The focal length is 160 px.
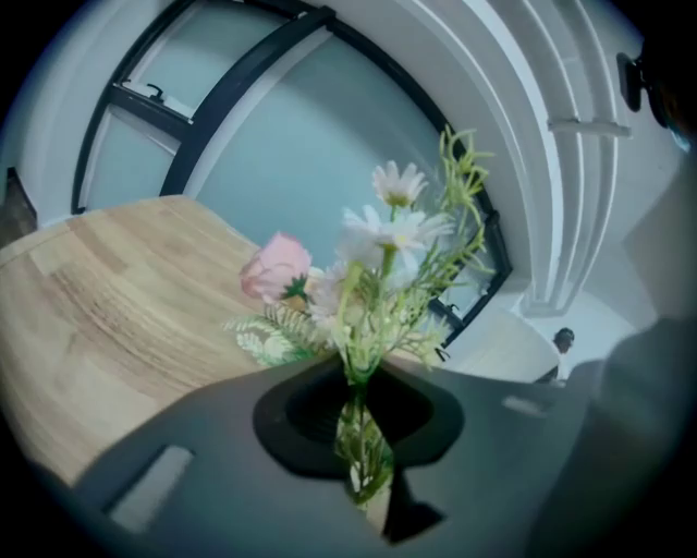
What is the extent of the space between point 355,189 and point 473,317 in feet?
6.110

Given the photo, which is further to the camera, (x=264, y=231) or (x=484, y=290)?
(x=484, y=290)

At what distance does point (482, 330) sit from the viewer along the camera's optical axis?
1.474 meters

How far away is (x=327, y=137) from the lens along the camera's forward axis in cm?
63.8

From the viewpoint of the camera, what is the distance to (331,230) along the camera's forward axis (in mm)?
852

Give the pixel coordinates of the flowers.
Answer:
(365, 262)

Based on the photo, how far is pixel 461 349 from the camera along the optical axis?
156.6cm

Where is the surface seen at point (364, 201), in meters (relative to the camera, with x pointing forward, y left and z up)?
(0.826, -0.068, 0.388)

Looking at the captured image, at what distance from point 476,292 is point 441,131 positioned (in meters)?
1.591

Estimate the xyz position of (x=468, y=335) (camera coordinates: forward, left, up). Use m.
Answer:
(1.577, -1.334, -0.693)

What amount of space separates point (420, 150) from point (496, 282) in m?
1.672

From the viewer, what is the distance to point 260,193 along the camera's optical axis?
0.674 meters

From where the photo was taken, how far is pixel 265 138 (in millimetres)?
567

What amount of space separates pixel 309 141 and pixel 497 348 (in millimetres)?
2277

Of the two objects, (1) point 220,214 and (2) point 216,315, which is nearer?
(2) point 216,315

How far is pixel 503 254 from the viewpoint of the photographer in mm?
1257

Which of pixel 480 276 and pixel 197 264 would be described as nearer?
pixel 197 264

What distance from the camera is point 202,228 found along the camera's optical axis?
1.010ft
